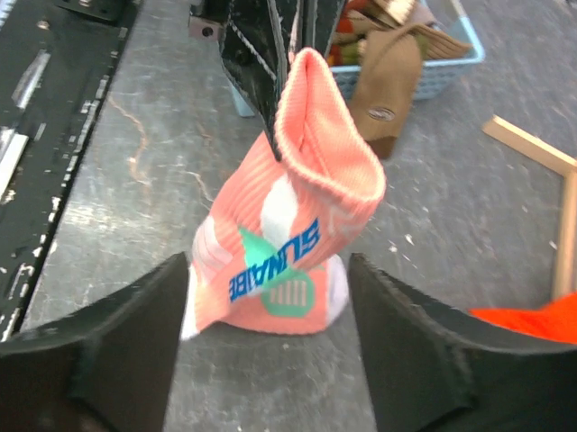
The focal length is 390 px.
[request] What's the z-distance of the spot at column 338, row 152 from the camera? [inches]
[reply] 6.1 inches
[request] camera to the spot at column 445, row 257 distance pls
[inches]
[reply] 17.5 inches
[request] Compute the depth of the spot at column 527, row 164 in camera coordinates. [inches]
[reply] 20.9 inches
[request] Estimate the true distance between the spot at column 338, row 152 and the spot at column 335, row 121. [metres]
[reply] 0.012 metres
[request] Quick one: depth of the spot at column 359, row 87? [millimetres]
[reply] 396 millimetres
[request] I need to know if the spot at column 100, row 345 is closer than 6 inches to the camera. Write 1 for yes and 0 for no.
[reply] 1
